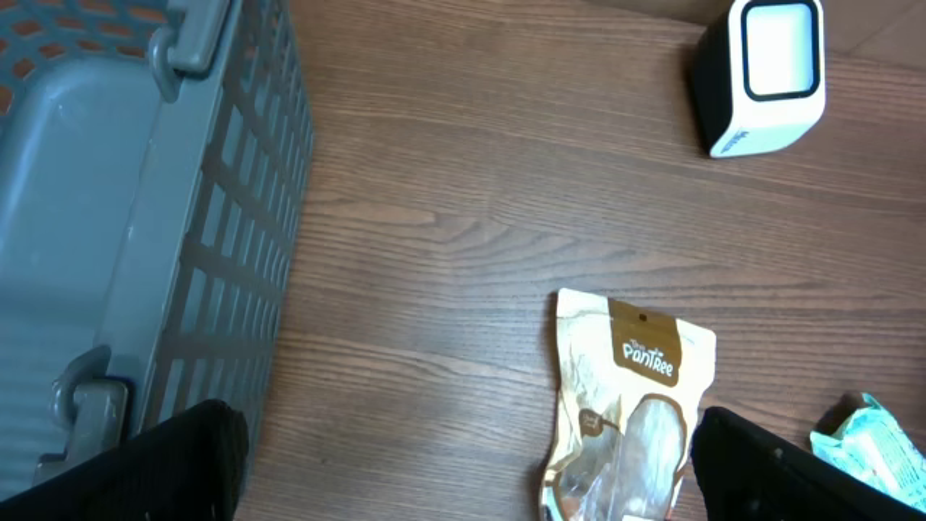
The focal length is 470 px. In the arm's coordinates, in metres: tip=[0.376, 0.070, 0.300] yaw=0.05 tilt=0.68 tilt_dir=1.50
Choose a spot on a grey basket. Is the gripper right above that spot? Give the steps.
Grey basket: at (155, 143)
Spot straight below the gripper: (425, 382)
Offset right in the picture ≈ -0.100 m
Offset up in the picture ≈ 0.085 m
Picture right, in the arm's axes = (cos(yaw), sin(yaw)) = (cos(0.05), sin(0.05)) = (0.999, 0.050)
Picture up, in the arm's axes = (-sin(yaw), cos(yaw)) = (-0.050, 0.999)
Move = offset right × picture right + offset up × picture up = -0.100 × (0.999, 0.050) + 0.085 × (-0.050, 0.999) = (-0.104, 0.080) m
New position = tip + move = (0.376, 0.070) + (-0.104, 0.080) = (0.272, 0.150) m
Length of the move = √((-0.104)² + 0.080²) = 0.131 m
Lined up (within 0.02 m)? 0.131 ≥ 0.02, so no
